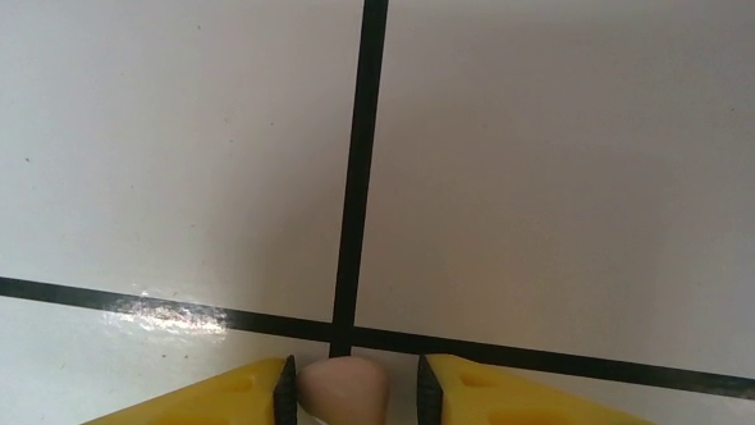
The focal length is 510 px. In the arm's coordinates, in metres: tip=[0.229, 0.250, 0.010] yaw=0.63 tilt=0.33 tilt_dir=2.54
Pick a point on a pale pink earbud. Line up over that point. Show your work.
Pale pink earbud: pixel (343, 387)
Spot straight below the gripper: (356, 382)
Offset right in the picture ≈ -0.002 m
Offset up in the picture ≈ 0.000 m
Picture right, in the arm's axes = (cos(yaw), sin(yaw)) = (cos(0.63), sin(0.63)) = (0.808, 0.589)
Picture up, in the arm's axes = (-sin(yaw), cos(yaw)) = (-0.589, 0.808)
Move = offset right × picture right + offset up × picture up = -0.002 × (0.808, 0.589) + 0.000 × (-0.589, 0.808) = (-0.002, -0.001) m
New position = tip + move = (0.229, 0.250) + (-0.002, -0.001) = (0.227, 0.249) m
Length of the move = √((-0.002)² + (-0.001)²) = 0.002 m
Lined up before the move (within 0.02 m)? 0.002 < 0.02, so yes
